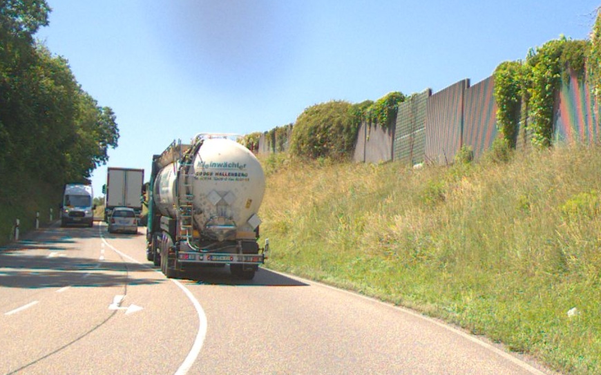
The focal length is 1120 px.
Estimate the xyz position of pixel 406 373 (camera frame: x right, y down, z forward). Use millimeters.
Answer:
(1107, 1859, 11563)

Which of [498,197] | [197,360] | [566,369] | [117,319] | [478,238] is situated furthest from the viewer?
[498,197]

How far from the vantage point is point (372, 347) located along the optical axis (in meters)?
14.1

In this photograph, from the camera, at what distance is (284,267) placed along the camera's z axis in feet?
125

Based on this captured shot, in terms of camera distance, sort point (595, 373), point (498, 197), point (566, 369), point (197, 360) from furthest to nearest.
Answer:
point (498, 197), point (197, 360), point (566, 369), point (595, 373)

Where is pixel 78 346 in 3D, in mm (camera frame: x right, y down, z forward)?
(-2773, 1905, 14365)

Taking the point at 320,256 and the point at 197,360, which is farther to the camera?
the point at 320,256

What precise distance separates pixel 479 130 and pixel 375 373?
3322 centimetres

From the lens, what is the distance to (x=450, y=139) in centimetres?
4751

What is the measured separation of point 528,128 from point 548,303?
728 inches

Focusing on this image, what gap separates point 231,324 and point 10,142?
56.6m

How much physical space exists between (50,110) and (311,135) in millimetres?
23096

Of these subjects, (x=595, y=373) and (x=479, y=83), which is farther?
(x=479, y=83)

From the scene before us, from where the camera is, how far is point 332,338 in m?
15.3

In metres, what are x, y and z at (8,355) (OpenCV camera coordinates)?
(-3.32, 1.84, 13.19)

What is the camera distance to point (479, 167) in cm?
3730

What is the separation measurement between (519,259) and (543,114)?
13.3 metres

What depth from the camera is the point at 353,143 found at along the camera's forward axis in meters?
63.0

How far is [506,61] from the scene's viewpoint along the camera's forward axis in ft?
135

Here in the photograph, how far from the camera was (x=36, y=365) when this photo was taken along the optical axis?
40.7 feet

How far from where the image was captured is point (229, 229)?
98.5ft

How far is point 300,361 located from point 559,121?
24399 millimetres

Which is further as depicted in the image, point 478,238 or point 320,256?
point 320,256
